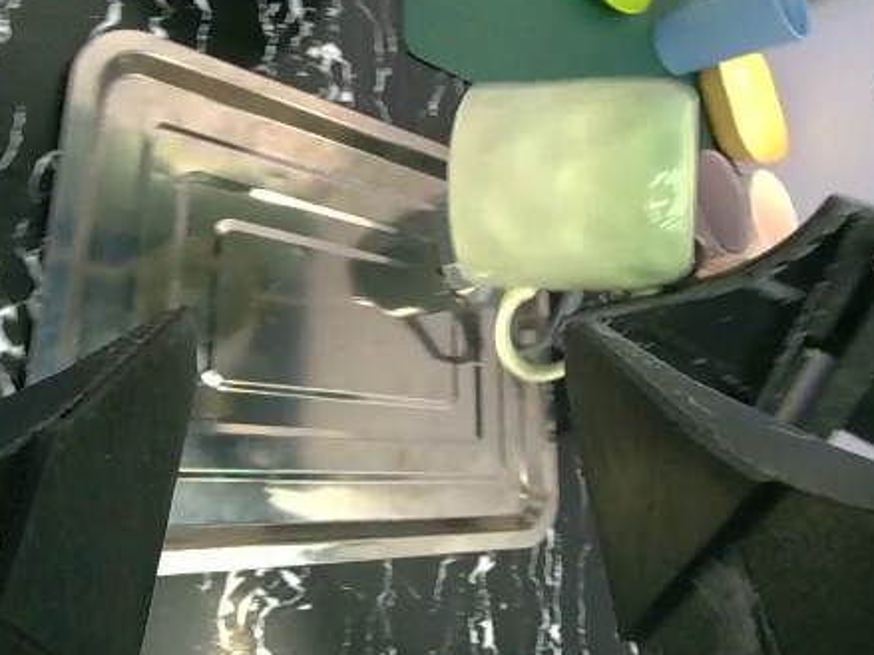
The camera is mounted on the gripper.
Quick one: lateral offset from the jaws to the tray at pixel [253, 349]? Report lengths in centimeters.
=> left 7.3 centimeters
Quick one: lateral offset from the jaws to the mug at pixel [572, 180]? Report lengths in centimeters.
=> right 6.7 centimeters
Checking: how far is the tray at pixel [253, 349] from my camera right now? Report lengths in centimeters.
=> 40.6 centimeters
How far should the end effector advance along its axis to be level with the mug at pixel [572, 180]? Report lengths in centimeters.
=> 12.1 centimeters
